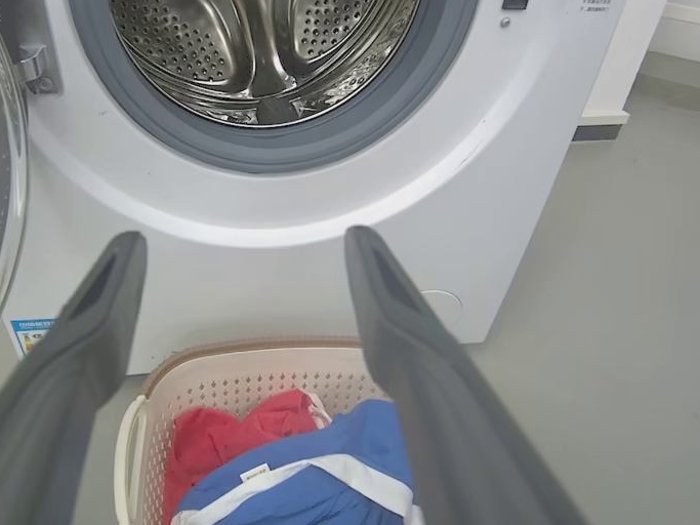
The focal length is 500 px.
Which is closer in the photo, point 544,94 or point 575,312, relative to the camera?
point 544,94

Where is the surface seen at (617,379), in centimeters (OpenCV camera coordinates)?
(36.5, 16.0, 77.4)

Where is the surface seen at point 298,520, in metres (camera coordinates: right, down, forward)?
(-0.047, 0.227, 0.464)

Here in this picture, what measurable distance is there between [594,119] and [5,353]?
133.5 centimetres

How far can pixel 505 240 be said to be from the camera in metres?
0.62

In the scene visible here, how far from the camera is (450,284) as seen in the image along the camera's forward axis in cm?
64.7

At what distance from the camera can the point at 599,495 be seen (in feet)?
2.10

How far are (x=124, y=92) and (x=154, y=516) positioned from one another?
379 mm

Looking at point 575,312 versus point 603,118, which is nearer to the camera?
point 575,312

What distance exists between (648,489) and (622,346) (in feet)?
0.74

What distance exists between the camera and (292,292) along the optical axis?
58.8cm

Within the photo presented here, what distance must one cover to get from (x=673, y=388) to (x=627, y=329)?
4.17 inches

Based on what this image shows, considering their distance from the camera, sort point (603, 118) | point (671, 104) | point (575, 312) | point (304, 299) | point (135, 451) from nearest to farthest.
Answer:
point (135, 451)
point (304, 299)
point (575, 312)
point (603, 118)
point (671, 104)

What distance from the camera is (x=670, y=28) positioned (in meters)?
1.72

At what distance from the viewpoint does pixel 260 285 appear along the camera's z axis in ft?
1.87

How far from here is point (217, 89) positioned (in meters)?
0.79

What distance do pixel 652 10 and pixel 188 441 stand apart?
4.231 ft

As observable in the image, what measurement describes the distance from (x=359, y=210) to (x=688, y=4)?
5.658ft

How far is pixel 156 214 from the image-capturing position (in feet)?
1.59

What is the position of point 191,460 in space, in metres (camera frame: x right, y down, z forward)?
(-0.168, 0.209, 0.532)

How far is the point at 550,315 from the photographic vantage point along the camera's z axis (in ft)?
2.81

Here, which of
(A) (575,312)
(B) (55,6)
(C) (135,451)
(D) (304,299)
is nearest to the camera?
(B) (55,6)

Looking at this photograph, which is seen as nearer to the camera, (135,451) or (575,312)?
(135,451)
